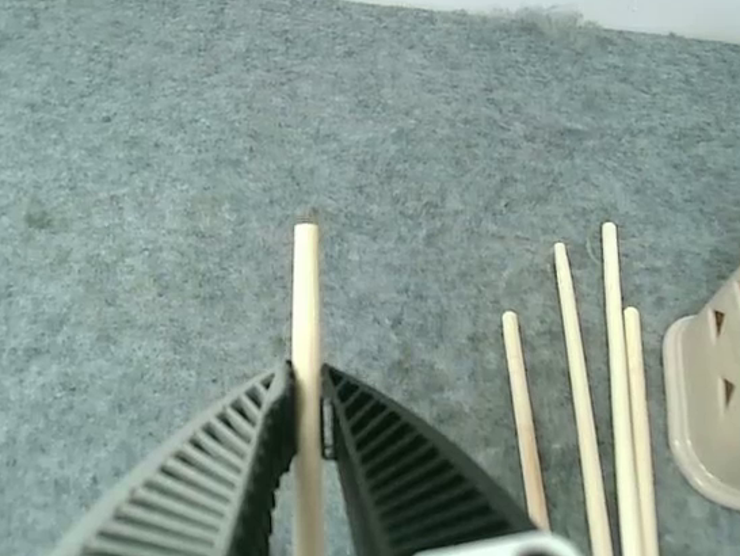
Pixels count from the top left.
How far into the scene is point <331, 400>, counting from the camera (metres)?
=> 0.122 m
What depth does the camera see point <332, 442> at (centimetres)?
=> 12.2 cm
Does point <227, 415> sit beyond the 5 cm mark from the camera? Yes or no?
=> yes
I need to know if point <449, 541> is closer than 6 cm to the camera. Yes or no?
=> no
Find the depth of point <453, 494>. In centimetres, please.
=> 9.1 cm
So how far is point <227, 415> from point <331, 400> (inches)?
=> 0.9 in
